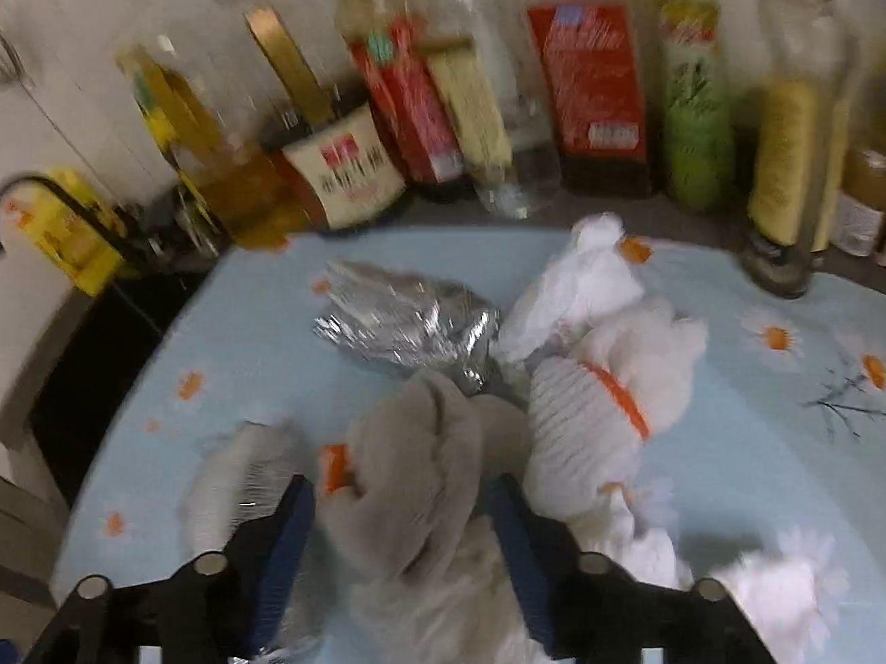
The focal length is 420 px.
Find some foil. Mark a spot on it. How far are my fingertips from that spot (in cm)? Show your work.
Where the fingertips would meet: pixel (400, 497), depth ~ 12.9 cm
Foil: pixel (411, 322), depth ~ 19.3 cm
Ahead = object depth - fingertip depth = 19.3 - 12.9 = 6.4 cm
Right of the fingertips ~ 0.5 cm
Down from the fingertips ~ -6.4 cm
Straight-line distance = sqrt(ahead**2 + right**2 + down**2) = sqrt(6.4**2 + 0.5**2 + (-6.4)**2) = 9.1 cm
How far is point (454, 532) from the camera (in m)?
0.130
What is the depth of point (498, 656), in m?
0.111
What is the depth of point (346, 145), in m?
0.263
